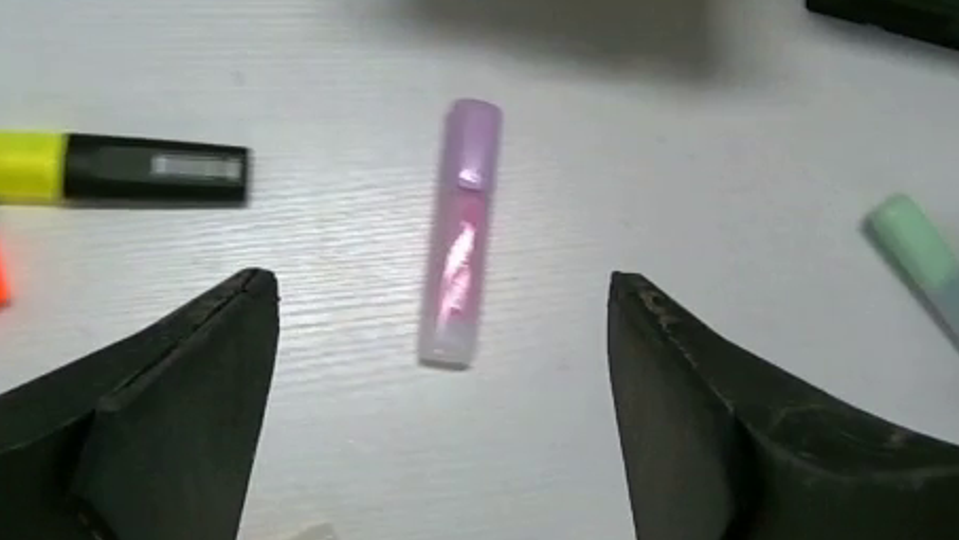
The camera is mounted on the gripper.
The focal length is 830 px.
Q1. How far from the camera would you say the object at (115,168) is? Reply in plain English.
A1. 33.1 cm, roughly.

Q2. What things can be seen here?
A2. purple and pink marker, yellow and black highlighter, green-ended object, orange item, dark object, gripper jaws

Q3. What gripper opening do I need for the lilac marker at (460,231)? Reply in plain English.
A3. Just about 2.4 cm.

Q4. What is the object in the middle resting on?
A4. It is lying on a pale, light grey surface.

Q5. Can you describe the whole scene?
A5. A gripper with two dark jaws is over a pale tabletop, with a purple and pink marker lying between and beyond the jaws. A yellow and black highlighter is on the left, and a green-ended object is partly in view on the right. There is also a bit of something orange at the left edge and a dark object in the top right corner.

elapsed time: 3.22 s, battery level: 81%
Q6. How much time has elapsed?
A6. 3.22 s

